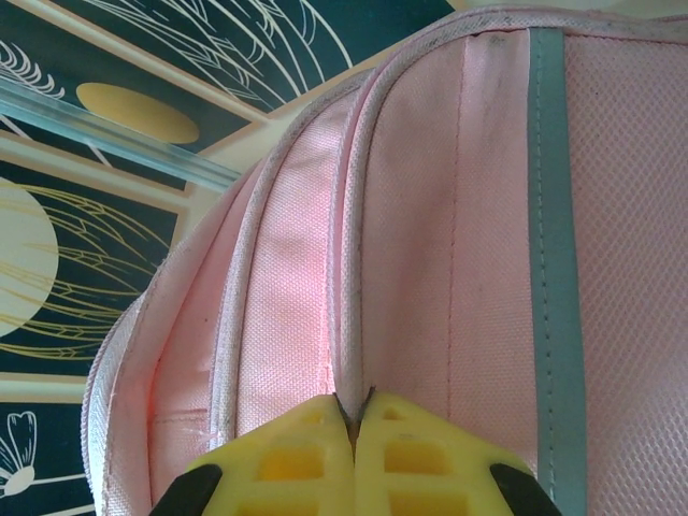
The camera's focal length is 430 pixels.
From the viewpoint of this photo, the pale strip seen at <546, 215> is 120 mm away.
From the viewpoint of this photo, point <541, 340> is 112 mm away.
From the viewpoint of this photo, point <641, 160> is 117 mm away.
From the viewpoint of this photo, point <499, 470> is 60 mm away.
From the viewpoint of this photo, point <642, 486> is 103 mm away.
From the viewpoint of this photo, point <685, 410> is 102 mm away.
